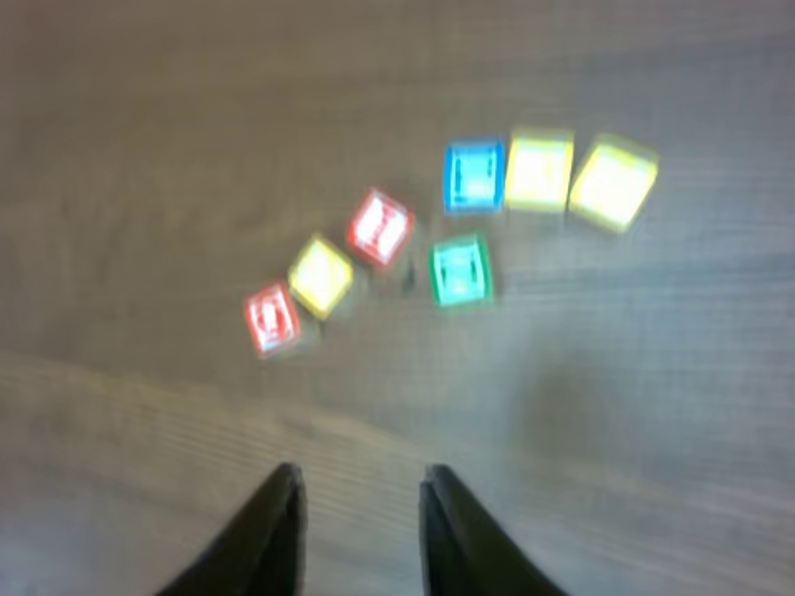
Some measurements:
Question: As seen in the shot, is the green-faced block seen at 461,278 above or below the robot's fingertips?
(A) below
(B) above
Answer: B

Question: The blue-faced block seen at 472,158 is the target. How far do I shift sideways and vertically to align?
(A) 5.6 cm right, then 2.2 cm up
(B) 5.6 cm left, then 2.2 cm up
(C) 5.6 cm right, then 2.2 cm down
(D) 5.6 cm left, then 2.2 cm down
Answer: A

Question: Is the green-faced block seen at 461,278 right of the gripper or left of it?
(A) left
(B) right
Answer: B

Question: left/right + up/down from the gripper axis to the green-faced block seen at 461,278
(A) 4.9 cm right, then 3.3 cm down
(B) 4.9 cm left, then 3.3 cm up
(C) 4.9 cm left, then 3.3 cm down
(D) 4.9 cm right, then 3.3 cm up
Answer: A

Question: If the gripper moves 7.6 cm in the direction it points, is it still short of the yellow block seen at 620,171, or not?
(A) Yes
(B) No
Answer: A

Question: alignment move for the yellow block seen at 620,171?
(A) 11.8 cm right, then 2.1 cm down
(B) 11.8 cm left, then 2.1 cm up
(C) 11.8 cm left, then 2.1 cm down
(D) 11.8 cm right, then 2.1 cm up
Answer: D

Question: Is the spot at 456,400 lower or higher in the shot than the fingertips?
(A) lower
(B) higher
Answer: B

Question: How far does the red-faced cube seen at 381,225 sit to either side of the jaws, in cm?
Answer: 1.0 cm right

